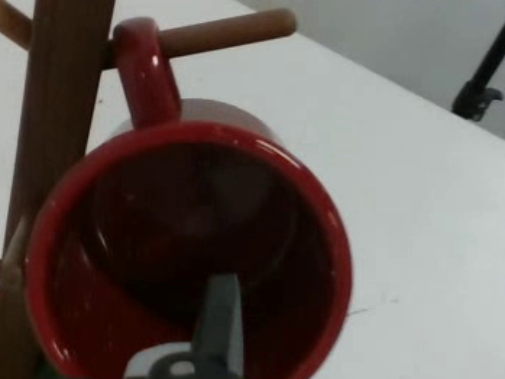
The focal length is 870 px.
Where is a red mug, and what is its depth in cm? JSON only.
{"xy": [191, 196], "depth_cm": 31.6}
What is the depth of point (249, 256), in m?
0.32
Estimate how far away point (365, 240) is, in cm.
64.2
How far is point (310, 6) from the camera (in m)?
1.19
